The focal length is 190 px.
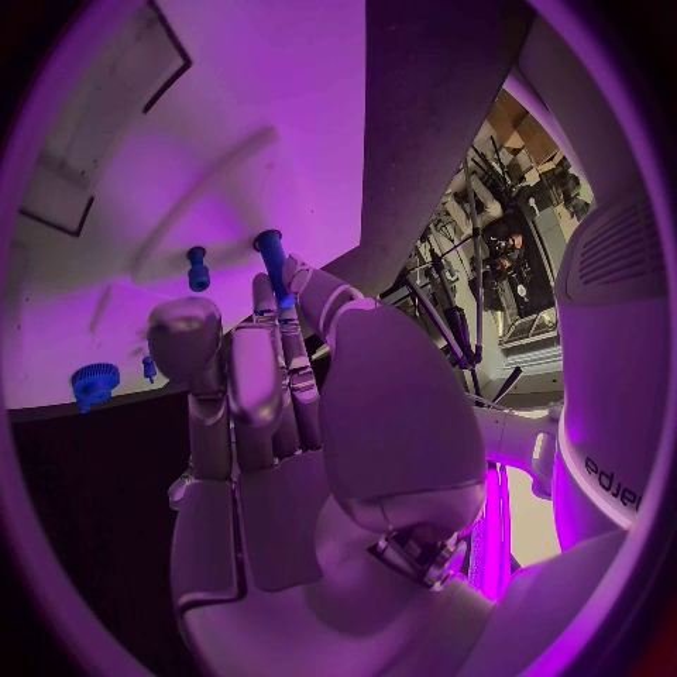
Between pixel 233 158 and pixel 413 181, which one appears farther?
pixel 413 181

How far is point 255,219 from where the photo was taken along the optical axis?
107 mm

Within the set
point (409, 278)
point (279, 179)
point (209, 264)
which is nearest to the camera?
point (279, 179)

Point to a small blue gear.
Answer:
(95, 385)

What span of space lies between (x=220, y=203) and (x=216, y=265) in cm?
4.8

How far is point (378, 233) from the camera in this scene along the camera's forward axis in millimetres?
233

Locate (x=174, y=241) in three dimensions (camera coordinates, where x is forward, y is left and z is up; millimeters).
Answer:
(80, 91, 44)

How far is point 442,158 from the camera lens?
0.462 ft

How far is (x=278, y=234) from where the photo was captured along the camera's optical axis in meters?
0.128

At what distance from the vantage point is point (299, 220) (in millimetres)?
135

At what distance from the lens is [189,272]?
0.300ft

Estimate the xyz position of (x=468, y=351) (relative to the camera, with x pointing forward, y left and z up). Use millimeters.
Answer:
(562, -473, -40)

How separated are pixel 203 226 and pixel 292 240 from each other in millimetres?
78

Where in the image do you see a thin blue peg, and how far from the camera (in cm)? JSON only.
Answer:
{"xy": [271, 263], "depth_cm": 12.0}

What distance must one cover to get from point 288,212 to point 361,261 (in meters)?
0.187

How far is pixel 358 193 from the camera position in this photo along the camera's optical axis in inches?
5.68

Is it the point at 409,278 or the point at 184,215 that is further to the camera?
the point at 409,278

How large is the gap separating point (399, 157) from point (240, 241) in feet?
0.449

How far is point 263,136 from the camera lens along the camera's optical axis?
67 mm
